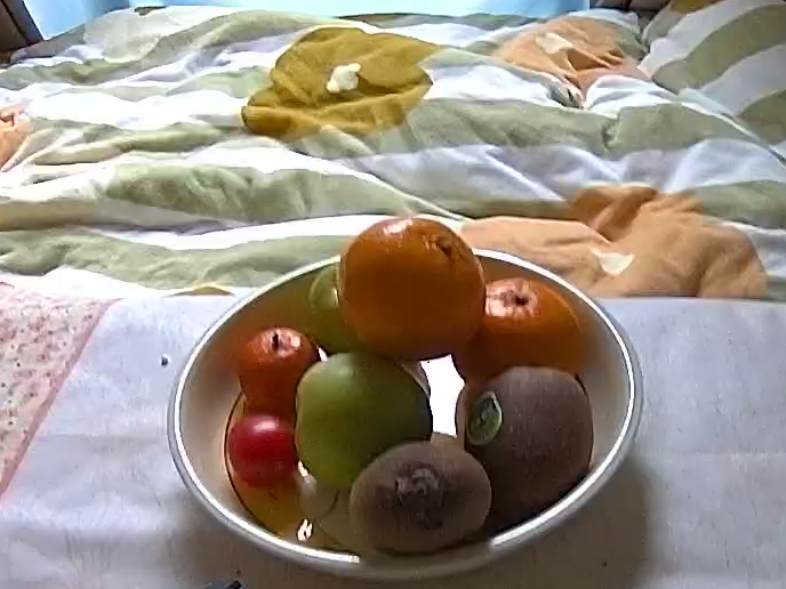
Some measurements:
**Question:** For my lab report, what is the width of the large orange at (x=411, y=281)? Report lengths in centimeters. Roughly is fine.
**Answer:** Around 6 cm across.

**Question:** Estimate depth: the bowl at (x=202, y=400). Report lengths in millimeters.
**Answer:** Maybe 357 mm.

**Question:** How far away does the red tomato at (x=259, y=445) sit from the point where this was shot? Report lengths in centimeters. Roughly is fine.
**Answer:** The camera is 33 cm from the red tomato at (x=259, y=445).

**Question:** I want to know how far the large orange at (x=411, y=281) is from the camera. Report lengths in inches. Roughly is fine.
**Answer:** Estimated at 13 in.

